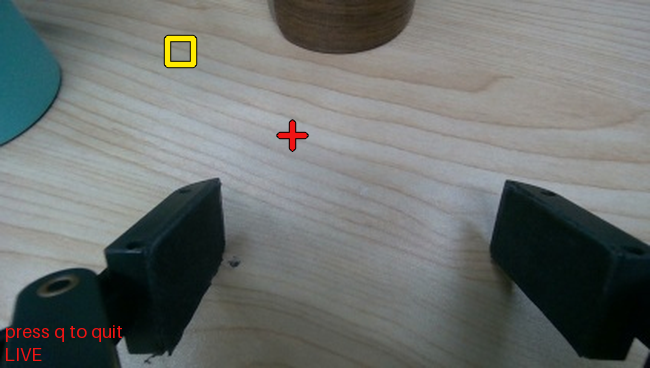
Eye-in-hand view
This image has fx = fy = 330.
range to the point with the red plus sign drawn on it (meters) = 0.121
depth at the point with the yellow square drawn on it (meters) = 0.142
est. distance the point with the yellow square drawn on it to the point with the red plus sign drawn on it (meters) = 0.067
